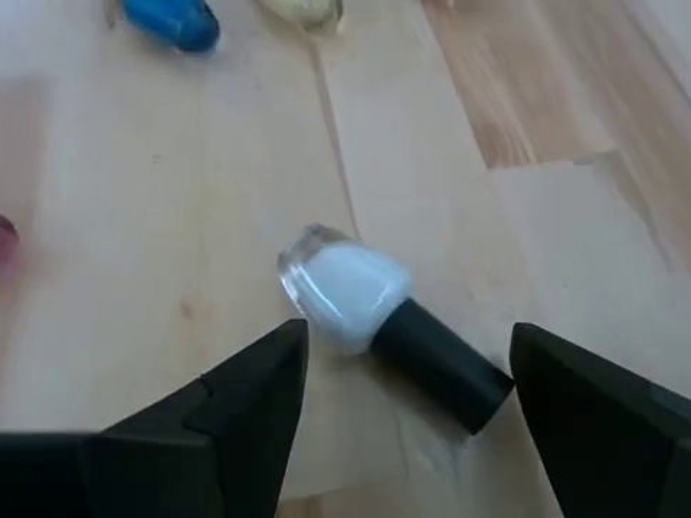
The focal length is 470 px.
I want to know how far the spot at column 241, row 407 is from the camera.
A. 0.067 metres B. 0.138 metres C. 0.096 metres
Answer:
A.
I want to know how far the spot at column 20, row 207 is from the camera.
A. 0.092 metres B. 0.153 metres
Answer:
B.
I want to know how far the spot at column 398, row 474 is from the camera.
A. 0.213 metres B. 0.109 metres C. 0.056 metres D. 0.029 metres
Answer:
B.
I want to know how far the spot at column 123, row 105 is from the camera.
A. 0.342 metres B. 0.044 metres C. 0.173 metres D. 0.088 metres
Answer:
C.
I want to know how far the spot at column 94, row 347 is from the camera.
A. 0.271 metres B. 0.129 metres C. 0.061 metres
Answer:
B.
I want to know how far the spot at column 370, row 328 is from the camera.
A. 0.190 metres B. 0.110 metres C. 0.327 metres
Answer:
B.
